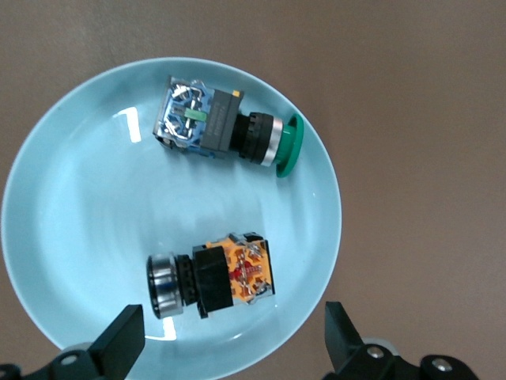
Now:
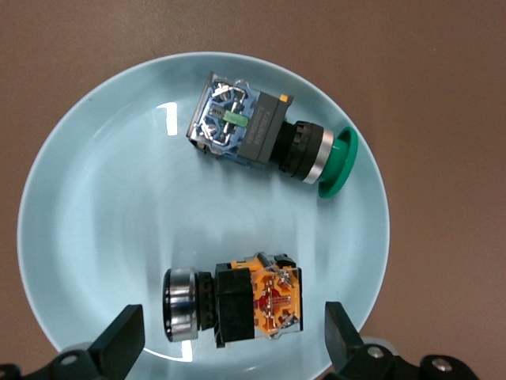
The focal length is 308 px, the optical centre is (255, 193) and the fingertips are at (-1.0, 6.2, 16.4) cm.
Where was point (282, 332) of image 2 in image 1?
[257, 298]
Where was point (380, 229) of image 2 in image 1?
[332, 201]
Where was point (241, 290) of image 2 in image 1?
[216, 264]
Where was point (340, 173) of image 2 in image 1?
[290, 154]
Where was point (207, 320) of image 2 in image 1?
[190, 294]
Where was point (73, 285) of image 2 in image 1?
[60, 282]
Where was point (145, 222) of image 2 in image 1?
[122, 217]
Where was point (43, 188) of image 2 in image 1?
[22, 195]
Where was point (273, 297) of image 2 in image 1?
[245, 267]
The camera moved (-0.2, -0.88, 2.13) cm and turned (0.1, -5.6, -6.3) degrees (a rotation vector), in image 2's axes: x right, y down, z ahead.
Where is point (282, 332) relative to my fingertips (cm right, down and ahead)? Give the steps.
Match in image 1: (257, 298)
Lens distortion: small
Corrected for the turn = (257, 298) rotated by (-0.1, 5.6, 6.3) degrees = (276, 300)
Shift in y = 300 − 332 = -32 px
Pixels from centre = 300 − 193 = 107 px
Depth = (focal length × move down − pixels from centre × move ahead) / shift = (308 × (-0.88) − 107 × 2.13) / (-32) = (-271.04 − 227.91) / (-32) = -498.95 / (-32) = 15.6 cm
Right of the camera = (x − centre x) × depth / focal length = (282 − 255) × 15.6 / 308 = 1.4 cm
Down from the camera = (y − centre y) × depth / focal length = (332 − 193) × 15.6 / 308 = 7.0 cm
Offset = (right, down, depth) − fingertips = (1.4, 7.0, 15.6) − (-1.0, 6.2, 16.4) = (2.4, 0.8, -0.8) cm
If I closed now, would that point be between the fingertips? maybe
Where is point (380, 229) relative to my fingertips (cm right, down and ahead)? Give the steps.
Match in image 1: (332, 201)
Lens distortion: small
Corrected for the turn = (332, 201) rotated by (-0.1, 5.6, 6.3) degrees = (363, 212)
Shift in x = 363 − 380 = -17 px
Pixels from centre = 363 − 255 = 108 px
Depth = (focal length × move right − pixels from centre × move ahead) / shift = (308 × (-0.2) − 108 × 2.13) / (-17) = (-61.6 − 230.04) / (-17) = -291.64 / (-17) = 17.2 cm
Right of the camera = (x − centre x) × depth / focal length = (380 − 255) × 17.2 / 308 = 7.0 cm
Down from the camera = (y − centre y) × depth / focal length = (229 − 193) × 17.2 / 308 = 2.0 cm
Offset = (right, down, depth) − fingertips = (7.0, 2.0, 17.2) − (-1.0, 6.2, 16.4) = (8.0, -4.2, 0.8) cm
If I closed now, would that point be between the fingertips? no
